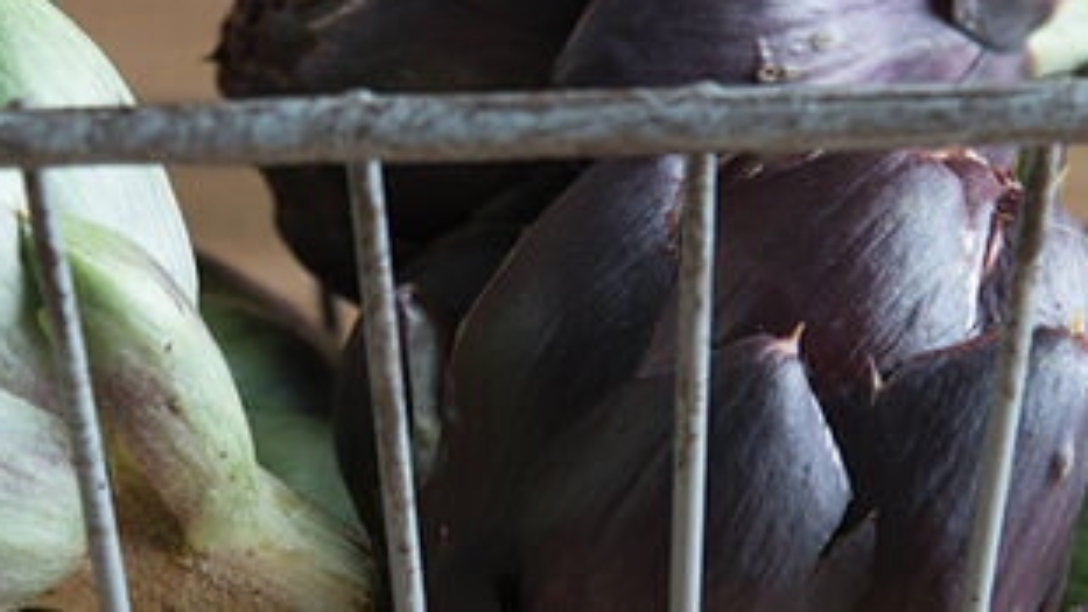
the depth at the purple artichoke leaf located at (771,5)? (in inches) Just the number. 17.6
